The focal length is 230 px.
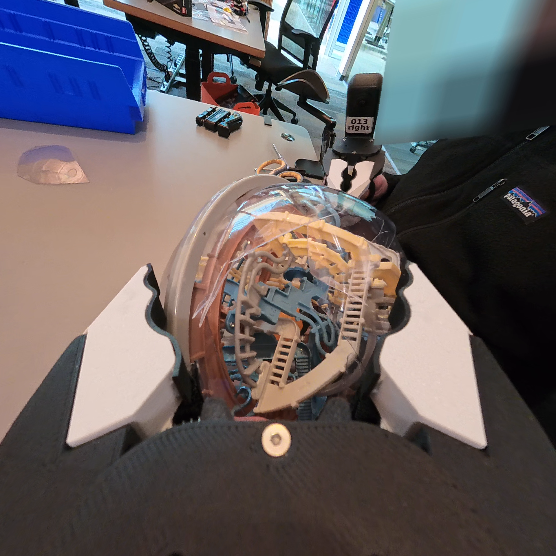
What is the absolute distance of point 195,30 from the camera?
1147 mm

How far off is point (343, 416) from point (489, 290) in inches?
10.51

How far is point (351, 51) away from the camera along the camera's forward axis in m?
3.260

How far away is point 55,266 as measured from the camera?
0.868 feet

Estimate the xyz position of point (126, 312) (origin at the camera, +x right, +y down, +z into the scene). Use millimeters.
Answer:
(-57, 13, 88)

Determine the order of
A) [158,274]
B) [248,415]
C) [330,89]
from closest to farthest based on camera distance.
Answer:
[248,415] < [158,274] < [330,89]

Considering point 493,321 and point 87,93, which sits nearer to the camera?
point 493,321

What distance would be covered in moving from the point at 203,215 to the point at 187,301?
0.153 ft

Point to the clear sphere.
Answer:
(301, 216)

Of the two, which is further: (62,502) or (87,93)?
(87,93)

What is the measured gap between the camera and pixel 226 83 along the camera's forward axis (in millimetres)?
1783

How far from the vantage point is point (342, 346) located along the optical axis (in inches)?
4.64

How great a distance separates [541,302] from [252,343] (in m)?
0.258

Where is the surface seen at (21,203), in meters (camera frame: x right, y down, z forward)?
(-0.326, -0.095, 0.296)

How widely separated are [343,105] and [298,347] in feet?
12.399

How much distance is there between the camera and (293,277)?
13.9 centimetres

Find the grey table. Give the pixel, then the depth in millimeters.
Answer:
[99, 240], 296 millimeters

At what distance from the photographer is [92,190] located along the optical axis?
336 mm

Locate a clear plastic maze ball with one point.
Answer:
(288, 298)

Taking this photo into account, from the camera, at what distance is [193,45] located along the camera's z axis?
4.043 feet
